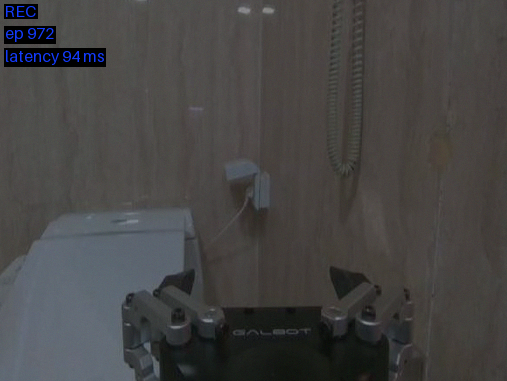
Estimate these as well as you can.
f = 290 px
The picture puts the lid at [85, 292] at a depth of 0.609 m.
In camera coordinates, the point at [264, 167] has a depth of 1.069 m.
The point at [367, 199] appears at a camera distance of 0.469 m.
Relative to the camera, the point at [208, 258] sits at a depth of 1.103 m.
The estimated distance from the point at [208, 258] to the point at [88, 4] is 0.808 m.
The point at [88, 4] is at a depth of 0.974 m.
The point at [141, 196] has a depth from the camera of 1.034 m.
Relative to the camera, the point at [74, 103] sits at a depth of 0.965 m.
